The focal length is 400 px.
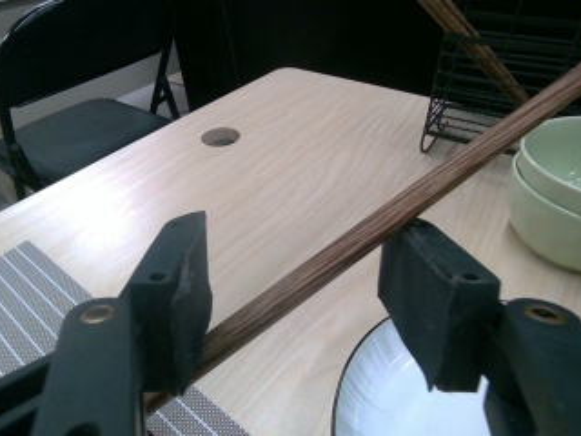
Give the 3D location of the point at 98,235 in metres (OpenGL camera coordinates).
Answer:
(-0.180, -0.016, -0.355)

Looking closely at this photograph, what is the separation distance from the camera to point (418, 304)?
3.37 inches

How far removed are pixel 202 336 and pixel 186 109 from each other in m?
1.82

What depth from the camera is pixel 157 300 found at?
0.07 m

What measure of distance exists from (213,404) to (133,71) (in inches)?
66.86

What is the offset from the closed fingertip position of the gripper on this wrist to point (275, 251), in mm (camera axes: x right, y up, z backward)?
(-14, -21, -226)

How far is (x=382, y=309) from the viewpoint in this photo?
0.967 ft

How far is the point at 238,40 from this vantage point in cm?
150.4

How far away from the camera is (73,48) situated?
2.375ft

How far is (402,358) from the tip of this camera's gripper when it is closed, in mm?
162

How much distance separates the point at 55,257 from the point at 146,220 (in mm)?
85

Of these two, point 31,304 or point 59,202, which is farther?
point 59,202

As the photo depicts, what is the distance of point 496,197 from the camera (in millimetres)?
398

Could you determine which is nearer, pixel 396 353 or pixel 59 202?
pixel 396 353

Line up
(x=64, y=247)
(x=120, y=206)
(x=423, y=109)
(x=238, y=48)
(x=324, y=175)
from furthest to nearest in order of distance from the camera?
(x=238, y=48) > (x=423, y=109) > (x=324, y=175) > (x=120, y=206) > (x=64, y=247)

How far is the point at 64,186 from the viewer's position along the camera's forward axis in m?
0.41

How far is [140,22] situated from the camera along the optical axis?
838 mm

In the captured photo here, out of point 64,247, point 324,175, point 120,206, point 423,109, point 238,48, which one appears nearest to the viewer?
point 64,247

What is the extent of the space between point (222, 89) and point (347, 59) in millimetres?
560

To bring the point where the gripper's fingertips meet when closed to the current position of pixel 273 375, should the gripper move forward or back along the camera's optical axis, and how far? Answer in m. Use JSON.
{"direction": "forward", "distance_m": 0.140}

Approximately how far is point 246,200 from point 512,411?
1.123 feet

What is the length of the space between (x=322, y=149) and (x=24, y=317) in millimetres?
341

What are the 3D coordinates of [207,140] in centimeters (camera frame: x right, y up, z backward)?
(-10.5, 9.7, -48.8)

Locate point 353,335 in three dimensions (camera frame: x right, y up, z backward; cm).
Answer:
(4.2, -8.1, -27.7)

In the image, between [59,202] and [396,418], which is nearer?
[396,418]

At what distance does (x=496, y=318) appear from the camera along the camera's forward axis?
7.4 cm

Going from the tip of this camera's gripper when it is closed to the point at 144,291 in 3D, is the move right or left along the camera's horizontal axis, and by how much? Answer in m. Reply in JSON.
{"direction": "left", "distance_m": 0.026}
